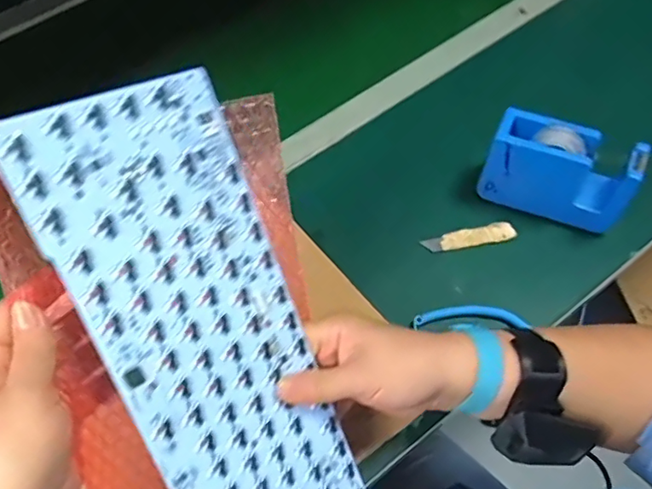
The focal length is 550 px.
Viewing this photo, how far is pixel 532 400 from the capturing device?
14.72 inches

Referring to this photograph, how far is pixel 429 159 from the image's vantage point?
0.581m

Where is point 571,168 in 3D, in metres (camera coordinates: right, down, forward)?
(0.217, -0.066, 0.505)

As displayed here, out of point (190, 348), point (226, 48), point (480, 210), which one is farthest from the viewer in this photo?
point (226, 48)

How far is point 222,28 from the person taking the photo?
1209 millimetres

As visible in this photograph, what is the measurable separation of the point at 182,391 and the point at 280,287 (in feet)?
0.292

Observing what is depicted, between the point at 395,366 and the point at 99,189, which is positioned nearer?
the point at 99,189

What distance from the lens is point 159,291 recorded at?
12.22 inches

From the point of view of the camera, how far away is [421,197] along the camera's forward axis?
571mm

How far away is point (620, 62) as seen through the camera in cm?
110.6

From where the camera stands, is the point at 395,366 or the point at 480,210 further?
the point at 480,210

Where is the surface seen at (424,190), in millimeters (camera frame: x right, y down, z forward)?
(100, -53, 572)

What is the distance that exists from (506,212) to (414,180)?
9.7cm

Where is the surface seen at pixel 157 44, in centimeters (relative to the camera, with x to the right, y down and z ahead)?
(-37.2, -43.2, 125.0)

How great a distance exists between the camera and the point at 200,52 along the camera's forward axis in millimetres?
1244

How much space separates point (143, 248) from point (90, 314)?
1.83 inches

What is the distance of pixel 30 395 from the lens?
26.6cm

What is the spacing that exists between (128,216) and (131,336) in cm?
6.6

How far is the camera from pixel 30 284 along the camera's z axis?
303 mm

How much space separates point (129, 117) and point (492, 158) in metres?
0.345

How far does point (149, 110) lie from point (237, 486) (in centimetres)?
23.0

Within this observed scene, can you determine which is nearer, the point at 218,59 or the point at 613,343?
the point at 613,343

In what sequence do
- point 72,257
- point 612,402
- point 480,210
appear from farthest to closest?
point 480,210, point 612,402, point 72,257
